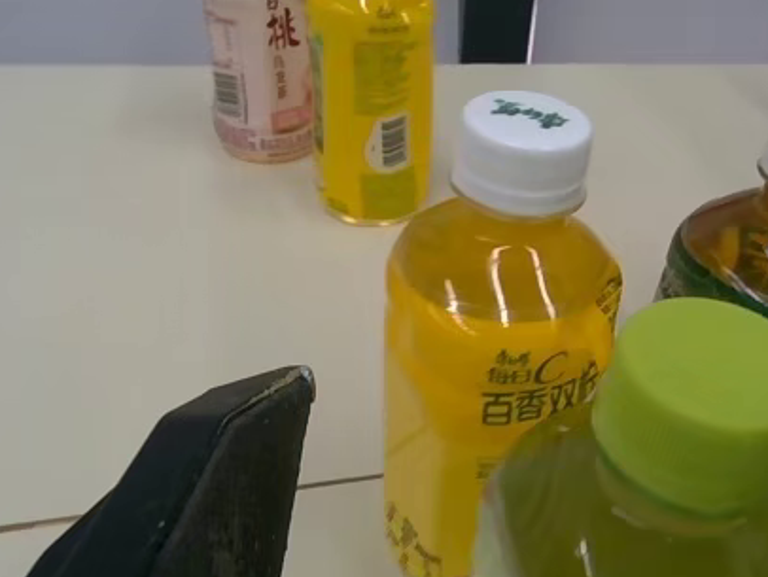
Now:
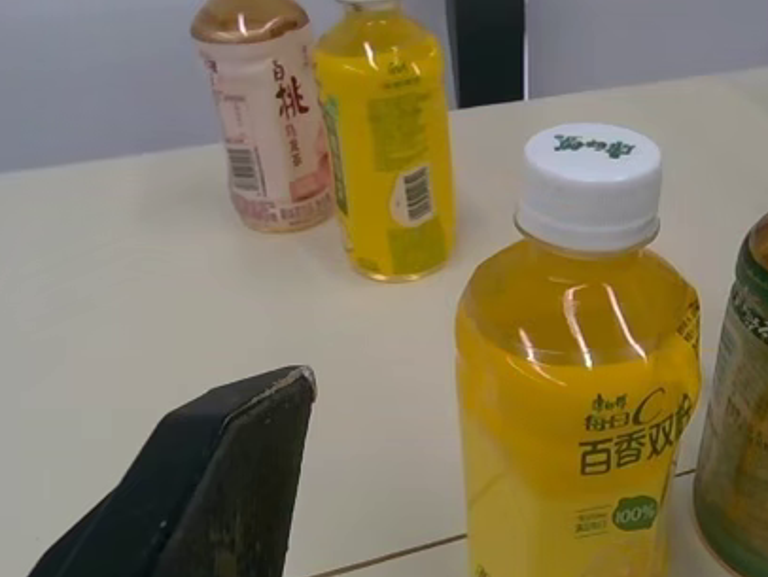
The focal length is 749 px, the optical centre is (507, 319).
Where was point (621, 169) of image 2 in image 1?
[549, 139]
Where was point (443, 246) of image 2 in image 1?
[415, 197]
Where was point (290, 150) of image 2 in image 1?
[276, 81]
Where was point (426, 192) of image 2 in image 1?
[403, 141]
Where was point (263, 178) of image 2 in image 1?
[246, 106]
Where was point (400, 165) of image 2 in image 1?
[379, 111]
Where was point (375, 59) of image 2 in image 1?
[366, 2]
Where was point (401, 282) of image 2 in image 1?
[370, 227]
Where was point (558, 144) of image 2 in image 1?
[496, 108]
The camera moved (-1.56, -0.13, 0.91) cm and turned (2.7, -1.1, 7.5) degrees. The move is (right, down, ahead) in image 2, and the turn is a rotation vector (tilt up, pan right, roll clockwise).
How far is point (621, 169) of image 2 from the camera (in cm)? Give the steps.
In image 1: (549, 139)
Lens distortion: small
Without the rotation = (549, 139) rotated by (-2.7, 1.1, -7.5) degrees = (542, 171)
Parallax in x = 542 - 621 = -79 px
Pixels from centre = 542 - 507 = 35 px
Depth = (focal length * move right - pixels from centre * move ahead) / parallax = (749 * (-1.56) - 35 * 0.91) / (-79) = (-1168.44 - 31.85) / (-79) = -1200.29 / (-79) = 15.2 cm
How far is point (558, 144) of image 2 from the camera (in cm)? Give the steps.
In image 1: (496, 108)
Lens distortion: small
Without the rotation = (496, 108) rotated by (-2.7, 1.1, -7.5) degrees = (486, 148)
Parallax in x = 486 - 558 = -72 px
Pixels from centre = 486 - 507 = -21 px
Depth = (focal length * move right - pixels from centre * move ahead) / parallax = (749 * (-1.56) - (-21) * 0.91) / (-72) = (-1168.44 - (-19.11)) / (-72) = -1149.33 / (-72) = 16.0 cm
